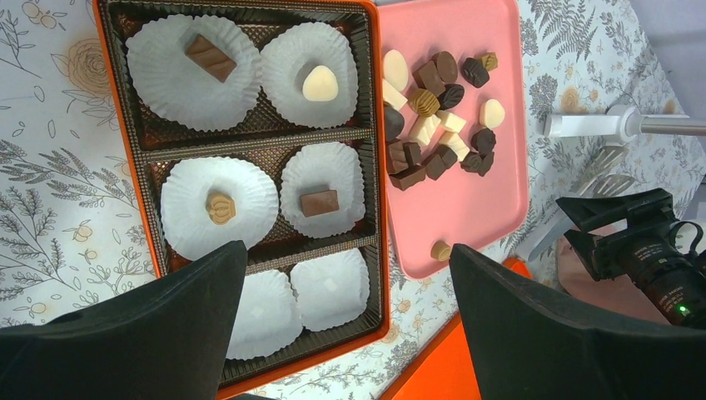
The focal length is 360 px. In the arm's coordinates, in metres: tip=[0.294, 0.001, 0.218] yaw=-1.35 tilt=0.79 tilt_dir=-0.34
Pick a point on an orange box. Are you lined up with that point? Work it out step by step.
Orange box: at (275, 371)
Going straight down, the gripper lands at: (248, 182)
Offset right in the picture ≈ 0.007 m
Offset up in the picture ≈ -0.176 m
Picture right, in the arm's axes = (cos(yaw), sin(yaw)) = (cos(-1.35), sin(-1.35)) = (0.219, -0.976)
Picture up, in the arm's axes = (-sin(yaw), cos(yaw)) = (0.976, 0.219)
Move = offset right × picture right + offset up × picture up = 0.007 × (0.219, -0.976) + (-0.176) × (0.976, 0.219) = (-0.170, -0.045) m
Goal = tip + move = (0.294, 0.001) + (-0.170, -0.045) = (0.124, -0.044) m
Length of the move = √((-0.170)² + (-0.045)²) = 0.176 m
Lined up (within 0.02 m)? 0.176 ≥ 0.02, so no
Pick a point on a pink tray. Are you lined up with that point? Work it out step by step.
Pink tray: at (464, 208)
Going straight down, the gripper lands at: (248, 182)
Offset right in the picture ≈ 0.271 m
Offset up in the picture ≈ -0.057 m
Picture right, in the arm's axes = (cos(yaw), sin(yaw)) = (cos(-1.35), sin(-1.35)) = (0.219, -0.976)
Picture up, in the arm's axes = (-sin(yaw), cos(yaw)) = (0.976, 0.219)
Move = offset right × picture right + offset up × picture up = 0.271 × (0.219, -0.976) + (-0.057) × (0.976, 0.219) = (0.004, -0.277) m
Goal = tip + move = (0.294, 0.001) + (0.004, -0.277) = (0.298, -0.276) m
Length of the move = √(0.004² + (-0.277)²) = 0.277 m
Lined up (within 0.02 m)? 0.277 ≥ 0.02, so no
